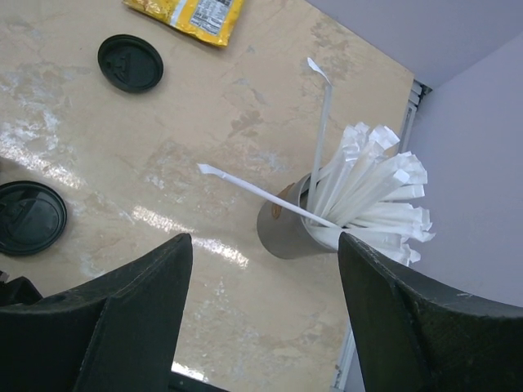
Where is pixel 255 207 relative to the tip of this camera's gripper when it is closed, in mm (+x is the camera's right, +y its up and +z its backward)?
(-18, 7, -367)

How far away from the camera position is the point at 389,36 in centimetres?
65.5

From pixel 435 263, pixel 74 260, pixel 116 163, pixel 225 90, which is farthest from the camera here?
pixel 225 90

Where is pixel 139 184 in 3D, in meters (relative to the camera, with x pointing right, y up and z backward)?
(-0.186, 0.023, -0.463)

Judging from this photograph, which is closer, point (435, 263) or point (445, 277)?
point (445, 277)

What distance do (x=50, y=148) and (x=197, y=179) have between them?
202 mm

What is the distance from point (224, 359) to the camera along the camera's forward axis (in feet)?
1.479

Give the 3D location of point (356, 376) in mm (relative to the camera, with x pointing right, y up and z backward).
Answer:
(144, -287, -519)

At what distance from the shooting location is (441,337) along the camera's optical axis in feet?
0.199

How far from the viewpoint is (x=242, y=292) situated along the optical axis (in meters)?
0.480

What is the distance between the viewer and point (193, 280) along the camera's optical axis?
1.510 ft

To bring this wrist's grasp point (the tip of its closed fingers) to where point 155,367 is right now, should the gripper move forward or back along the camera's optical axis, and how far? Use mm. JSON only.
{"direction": "back", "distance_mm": 50}

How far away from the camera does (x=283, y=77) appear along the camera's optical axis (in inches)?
23.17

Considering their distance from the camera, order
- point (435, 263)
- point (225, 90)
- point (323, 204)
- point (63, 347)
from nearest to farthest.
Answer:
point (63, 347), point (323, 204), point (435, 263), point (225, 90)

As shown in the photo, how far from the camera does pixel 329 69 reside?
24.82 inches

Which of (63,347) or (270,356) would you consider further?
(270,356)

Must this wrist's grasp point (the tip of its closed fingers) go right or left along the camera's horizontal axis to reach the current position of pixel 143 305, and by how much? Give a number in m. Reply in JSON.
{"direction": "left", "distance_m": 0.034}

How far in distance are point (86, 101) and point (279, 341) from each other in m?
0.455

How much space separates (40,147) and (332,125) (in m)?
0.466

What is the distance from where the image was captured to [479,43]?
59.9 cm

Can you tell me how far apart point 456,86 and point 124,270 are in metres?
0.746

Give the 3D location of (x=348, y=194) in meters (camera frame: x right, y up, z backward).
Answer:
(0.090, 0.007, -0.359)

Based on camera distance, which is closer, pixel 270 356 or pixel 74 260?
pixel 74 260

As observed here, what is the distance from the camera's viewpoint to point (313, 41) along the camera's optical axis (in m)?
0.633

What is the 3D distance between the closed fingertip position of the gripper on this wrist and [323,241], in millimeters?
226

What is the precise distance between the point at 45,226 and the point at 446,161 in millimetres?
638

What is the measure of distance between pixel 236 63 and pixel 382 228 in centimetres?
38.7
